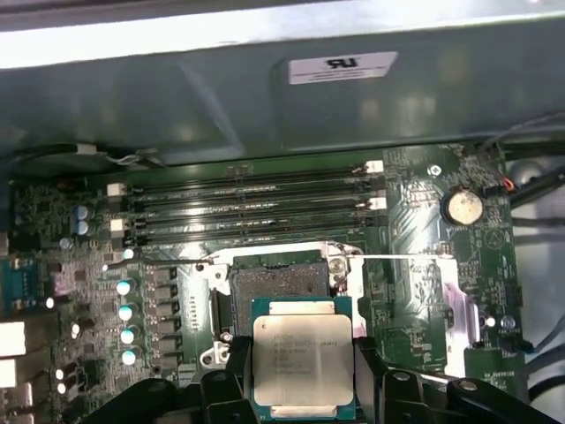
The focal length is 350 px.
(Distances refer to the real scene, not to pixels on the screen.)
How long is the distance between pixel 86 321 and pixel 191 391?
13.2 cm

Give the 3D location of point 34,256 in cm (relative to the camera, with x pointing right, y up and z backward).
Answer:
(-15.2, -2.5, -21.5)

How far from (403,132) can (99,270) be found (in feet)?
0.645

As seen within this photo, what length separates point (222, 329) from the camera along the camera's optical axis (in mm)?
209

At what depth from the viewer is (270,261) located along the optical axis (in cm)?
21.0

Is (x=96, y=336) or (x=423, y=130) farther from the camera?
(x=96, y=336)

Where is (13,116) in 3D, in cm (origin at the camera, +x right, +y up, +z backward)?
(-9.2, 3.4, -11.9)

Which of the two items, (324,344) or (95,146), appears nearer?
(324,344)

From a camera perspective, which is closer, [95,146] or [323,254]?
[95,146]

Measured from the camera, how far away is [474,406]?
0.318ft

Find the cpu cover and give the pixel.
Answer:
(446,299)

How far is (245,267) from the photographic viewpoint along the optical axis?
0.689 feet

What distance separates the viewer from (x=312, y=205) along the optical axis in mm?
210

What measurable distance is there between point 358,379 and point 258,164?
0.423 ft

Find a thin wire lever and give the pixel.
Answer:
(393, 256)

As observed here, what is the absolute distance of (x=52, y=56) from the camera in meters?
0.065

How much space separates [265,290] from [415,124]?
122 millimetres

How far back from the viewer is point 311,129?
0.168m

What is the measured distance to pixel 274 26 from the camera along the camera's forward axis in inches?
2.54
